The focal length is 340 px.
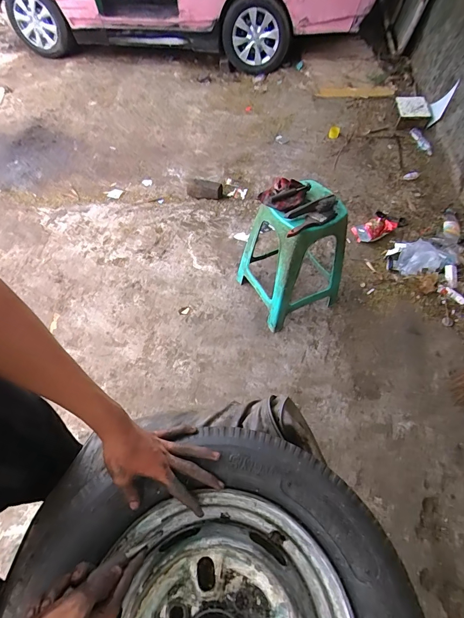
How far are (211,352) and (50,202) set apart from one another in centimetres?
138.5

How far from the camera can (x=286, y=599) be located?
40.5 centimetres

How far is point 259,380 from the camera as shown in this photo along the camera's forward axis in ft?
4.08

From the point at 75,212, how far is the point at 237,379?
4.395 ft

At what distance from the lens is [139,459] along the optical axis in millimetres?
425

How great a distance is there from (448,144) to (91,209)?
2103mm

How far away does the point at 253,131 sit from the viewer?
230.4 cm

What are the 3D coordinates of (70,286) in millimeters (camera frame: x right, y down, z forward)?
(-722, -103, 1509)

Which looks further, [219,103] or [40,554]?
[219,103]

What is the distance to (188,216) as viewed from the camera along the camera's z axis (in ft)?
6.16

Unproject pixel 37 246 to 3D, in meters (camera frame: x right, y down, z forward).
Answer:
(-0.963, -0.311, 1.672)

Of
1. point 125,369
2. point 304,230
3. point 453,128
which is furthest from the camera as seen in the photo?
point 453,128

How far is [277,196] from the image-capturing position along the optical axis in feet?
3.66

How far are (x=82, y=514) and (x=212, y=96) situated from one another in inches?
109.85

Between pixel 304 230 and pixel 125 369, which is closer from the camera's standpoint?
pixel 304 230

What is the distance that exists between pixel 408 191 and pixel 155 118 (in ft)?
6.15

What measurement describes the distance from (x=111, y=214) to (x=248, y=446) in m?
1.66

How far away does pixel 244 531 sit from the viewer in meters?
0.46

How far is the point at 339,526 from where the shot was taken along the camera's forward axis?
43.9 cm

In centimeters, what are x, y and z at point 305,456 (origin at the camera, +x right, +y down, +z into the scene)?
(10.8, 21.6, 49.3)

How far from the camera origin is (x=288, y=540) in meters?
0.46

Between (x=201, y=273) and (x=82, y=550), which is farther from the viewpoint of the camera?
(x=201, y=273)

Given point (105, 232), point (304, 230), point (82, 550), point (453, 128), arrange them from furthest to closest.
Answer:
point (453, 128), point (105, 232), point (304, 230), point (82, 550)
